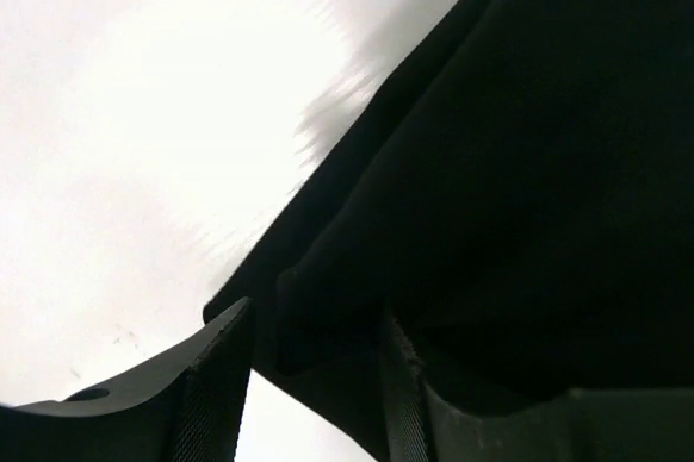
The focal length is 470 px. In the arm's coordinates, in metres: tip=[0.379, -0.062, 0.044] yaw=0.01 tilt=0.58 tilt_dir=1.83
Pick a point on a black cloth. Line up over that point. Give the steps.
Black cloth: pixel (516, 194)
Spot straight below the gripper: (315, 302)
Offset right in the picture ≈ 0.059 m
Offset up in the picture ≈ 0.037 m
Picture right, in the arm's axes = (cos(yaw), sin(yaw)) = (cos(0.01), sin(0.01)) = (1.000, 0.010)
Picture up, in the arm's axes = (-sin(yaw), cos(yaw)) = (-0.010, 1.000)
Move = offset right × picture right + offset up × picture up = 0.059 × (1.000, 0.010) + 0.037 × (-0.010, 1.000) = (0.059, 0.038) m
New position = tip + move = (0.379, -0.062) + (0.059, 0.038) = (0.438, -0.024) m
Distance to move = √(0.059² + 0.038²) = 0.070 m
Lined up before the move (within 0.02 m)? 0.070 ≥ 0.02, so no
